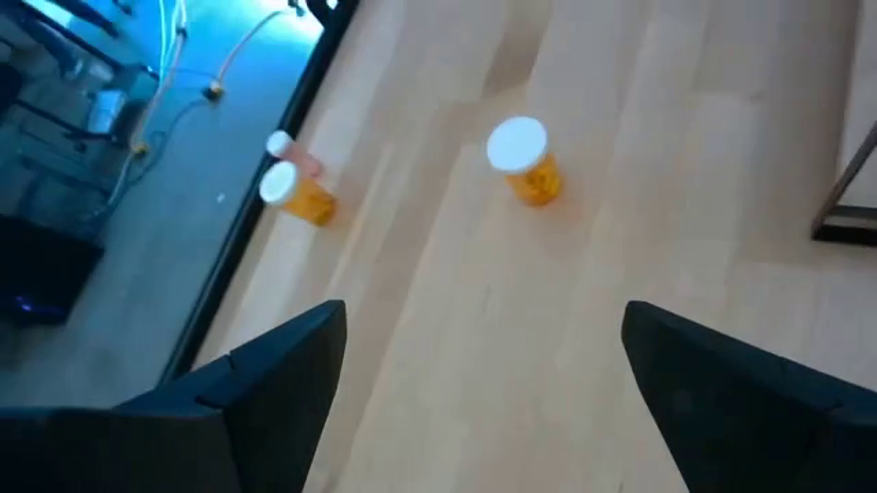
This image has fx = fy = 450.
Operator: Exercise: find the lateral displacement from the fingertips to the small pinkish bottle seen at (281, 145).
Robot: Left 17.9 centimeters
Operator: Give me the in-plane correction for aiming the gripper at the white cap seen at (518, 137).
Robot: Right 4.4 centimeters, then up 2.3 centimeters
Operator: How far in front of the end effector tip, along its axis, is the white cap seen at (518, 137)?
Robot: About 23.5 centimeters
